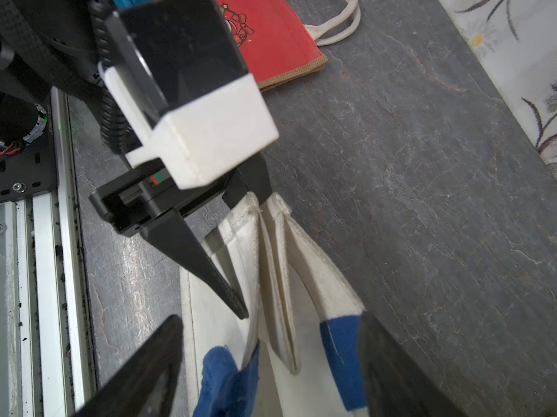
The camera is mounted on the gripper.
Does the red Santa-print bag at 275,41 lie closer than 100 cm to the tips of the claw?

yes

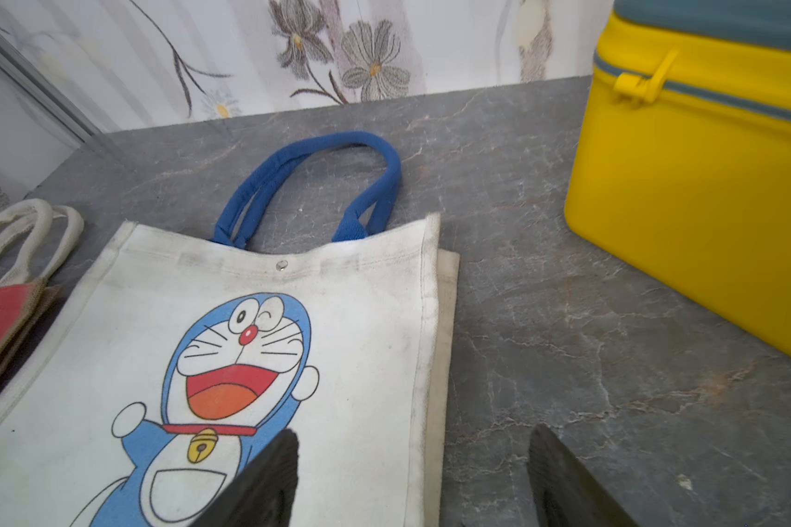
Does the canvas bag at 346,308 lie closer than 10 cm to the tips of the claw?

no

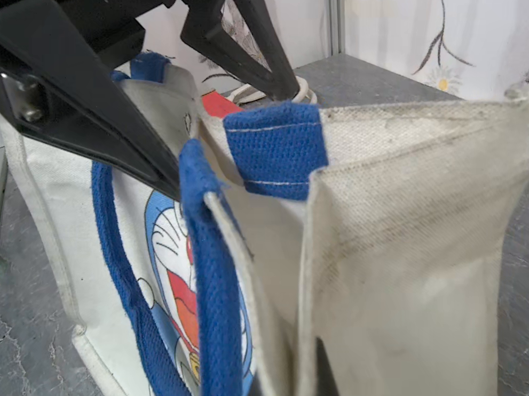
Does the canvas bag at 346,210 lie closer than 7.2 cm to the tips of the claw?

yes

